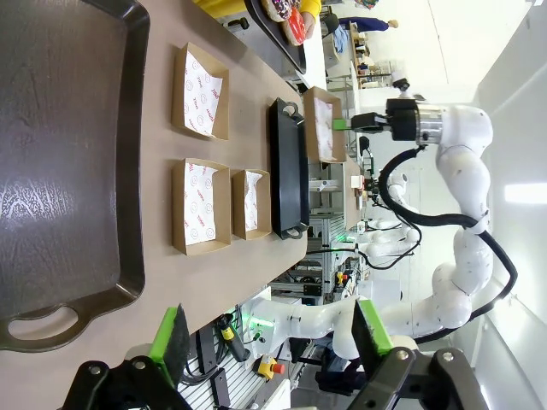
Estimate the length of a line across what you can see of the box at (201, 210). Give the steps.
Physical span ≈ 15.7 cm
Edges: (201, 159), (202, 253)
Apparent span = √((202 − 201)² + (253 − 159)²) = 94 px
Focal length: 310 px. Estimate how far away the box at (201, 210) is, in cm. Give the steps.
Distance = focal length × physical span / apparent span = 310 × 15.7 / 94 = 51.8 cm
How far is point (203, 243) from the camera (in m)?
0.525
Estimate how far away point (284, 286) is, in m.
2.543
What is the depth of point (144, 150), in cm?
39.2
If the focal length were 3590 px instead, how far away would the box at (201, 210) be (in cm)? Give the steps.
Distance = focal length × physical span / apparent span = 3590 × 15.7 / 94 = 599.6 cm
